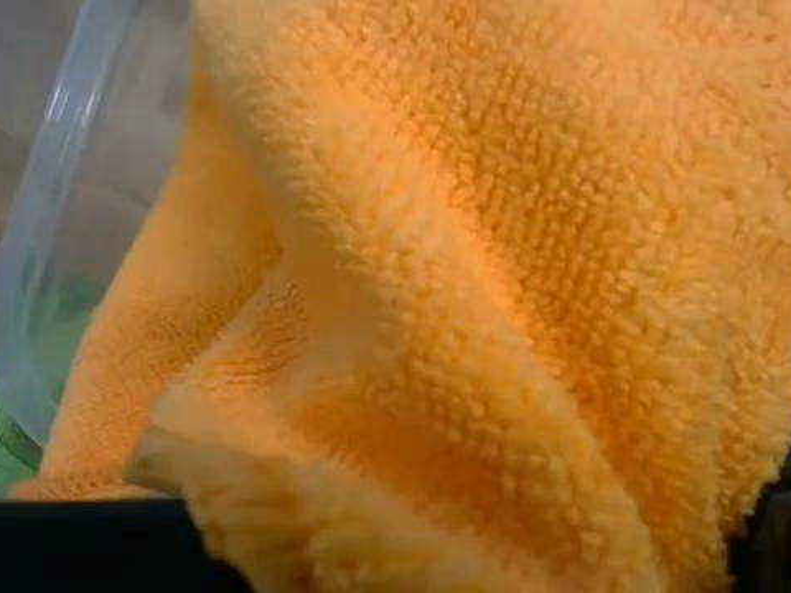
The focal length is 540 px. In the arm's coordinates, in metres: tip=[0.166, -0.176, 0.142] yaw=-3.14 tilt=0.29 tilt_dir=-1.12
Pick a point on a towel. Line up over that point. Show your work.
Towel: pixel (498, 282)
Going straight down, the gripper lands at: (526, 388)
Gap right in the picture ≈ -0.003 m
Gap up in the picture ≈ 0.025 m
Picture right, in the arm's axes = (cos(yaw), sin(yaw)) = (cos(-3.14), sin(-3.14)) = (-1.000, -0.002)
Picture up, in the arm's axes = (-sin(yaw), cos(yaw)) = (0.002, -1.000)
Move = gap right · picture right + gap up · picture up = -0.003 · (-1.000, -0.002) + 0.025 · (0.002, -1.000) = (0.003, -0.025) m
New position = tip + move = (0.166, -0.176) + (0.003, -0.025) = (0.169, -0.201) m
Length of the move = √(0.003² + (-0.025)²) = 0.025 m
Lined up before moving (within 0.02 m)? 0.025 ≥ 0.02, so no
